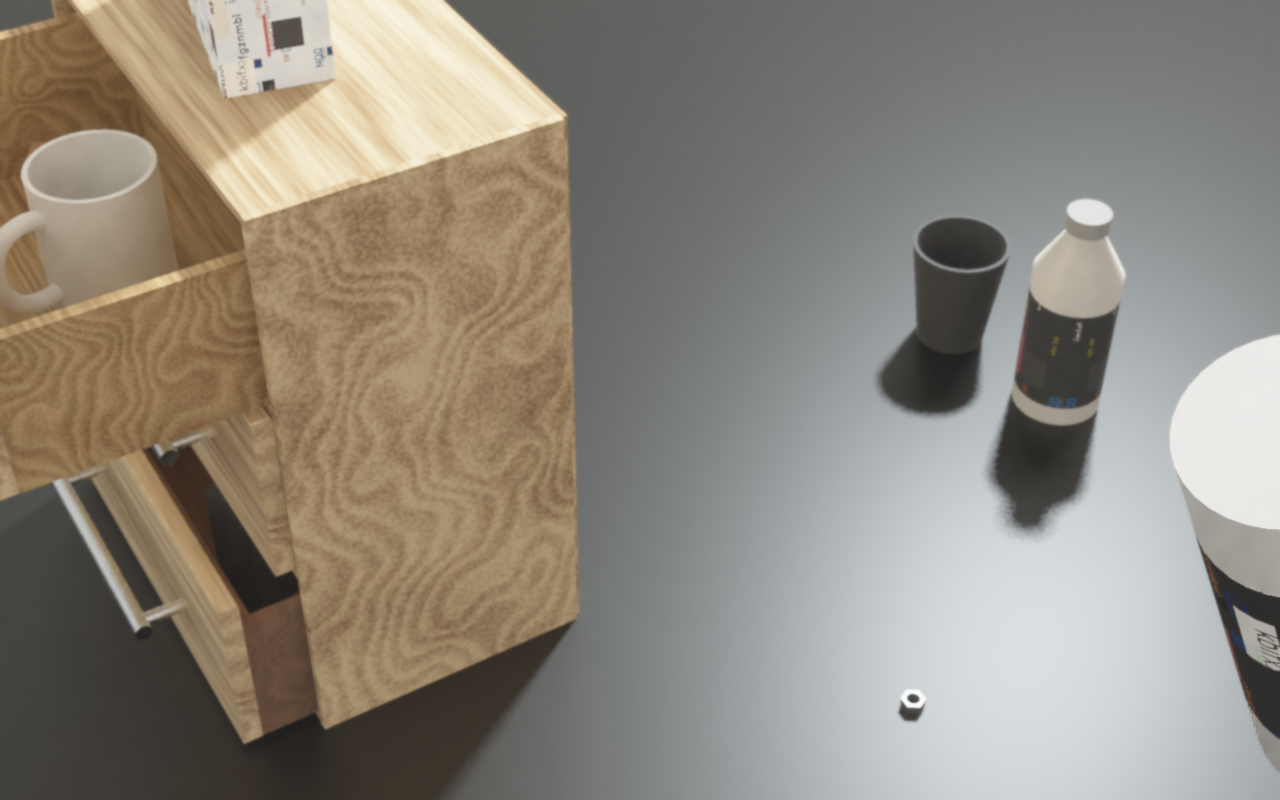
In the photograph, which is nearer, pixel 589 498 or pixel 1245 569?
pixel 1245 569

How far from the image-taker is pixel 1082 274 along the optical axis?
1294mm

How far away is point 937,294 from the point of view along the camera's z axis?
139.3cm

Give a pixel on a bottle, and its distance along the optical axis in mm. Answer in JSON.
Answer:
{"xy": [1069, 320], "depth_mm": 1310}

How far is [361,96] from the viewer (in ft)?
3.284

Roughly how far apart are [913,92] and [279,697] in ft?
2.834

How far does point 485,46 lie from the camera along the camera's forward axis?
1040 millimetres

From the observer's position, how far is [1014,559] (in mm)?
1268

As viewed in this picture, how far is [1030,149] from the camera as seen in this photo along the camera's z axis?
64.68 inches

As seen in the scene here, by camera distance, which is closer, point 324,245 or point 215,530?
point 324,245

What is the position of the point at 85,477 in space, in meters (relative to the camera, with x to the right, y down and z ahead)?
(-0.356, 0.050, 1.231)

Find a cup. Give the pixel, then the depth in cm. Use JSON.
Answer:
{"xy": [957, 292], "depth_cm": 138.4}

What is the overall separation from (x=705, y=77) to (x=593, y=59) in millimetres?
106

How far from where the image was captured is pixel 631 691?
118.0cm

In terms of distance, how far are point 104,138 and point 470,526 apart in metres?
0.300

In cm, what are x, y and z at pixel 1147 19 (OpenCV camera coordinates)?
(48.0, -36.0, 181.4)

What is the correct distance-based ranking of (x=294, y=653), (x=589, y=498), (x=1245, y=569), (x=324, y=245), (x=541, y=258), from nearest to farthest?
(x=1245, y=569) → (x=324, y=245) → (x=541, y=258) → (x=294, y=653) → (x=589, y=498)

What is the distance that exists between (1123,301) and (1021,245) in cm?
10.0

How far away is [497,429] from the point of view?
1088 millimetres
